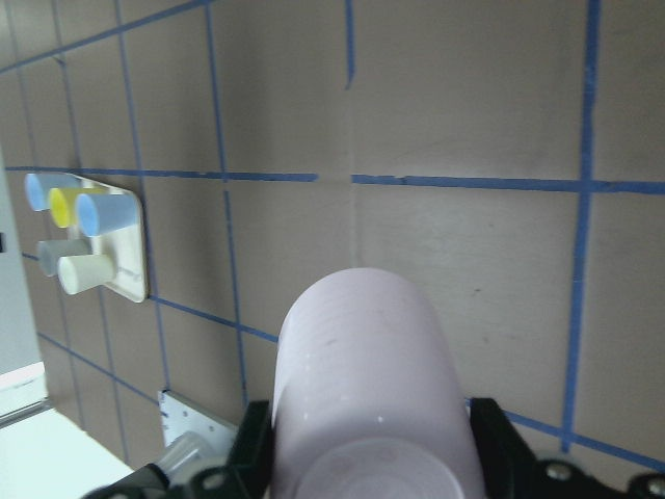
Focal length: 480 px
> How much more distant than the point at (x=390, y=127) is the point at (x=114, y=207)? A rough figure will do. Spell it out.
Thirty-three centimetres.
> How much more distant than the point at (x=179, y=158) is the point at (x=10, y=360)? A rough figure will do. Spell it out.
Sixty-five centimetres.
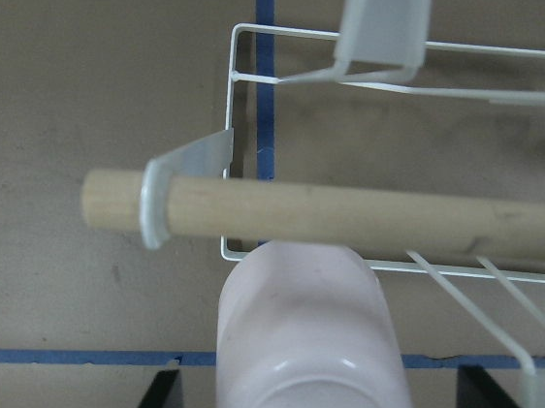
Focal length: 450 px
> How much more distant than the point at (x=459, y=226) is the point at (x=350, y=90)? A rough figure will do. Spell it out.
Sixteen centimetres.
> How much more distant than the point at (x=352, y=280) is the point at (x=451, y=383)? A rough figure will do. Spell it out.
Thirteen centimetres.
